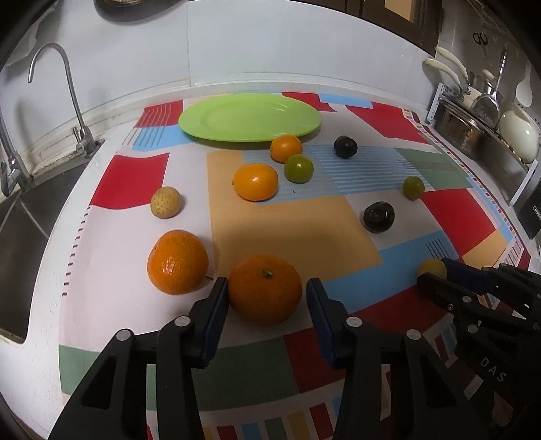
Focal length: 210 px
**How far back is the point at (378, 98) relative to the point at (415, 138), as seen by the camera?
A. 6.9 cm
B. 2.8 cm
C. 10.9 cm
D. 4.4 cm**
A

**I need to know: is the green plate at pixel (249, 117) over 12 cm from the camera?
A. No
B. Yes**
B

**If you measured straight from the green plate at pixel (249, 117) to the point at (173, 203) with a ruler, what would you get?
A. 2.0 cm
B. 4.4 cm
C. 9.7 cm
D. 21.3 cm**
D

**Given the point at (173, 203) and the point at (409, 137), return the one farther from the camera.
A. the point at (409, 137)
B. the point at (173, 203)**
A

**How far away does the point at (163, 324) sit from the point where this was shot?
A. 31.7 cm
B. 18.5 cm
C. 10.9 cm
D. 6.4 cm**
C

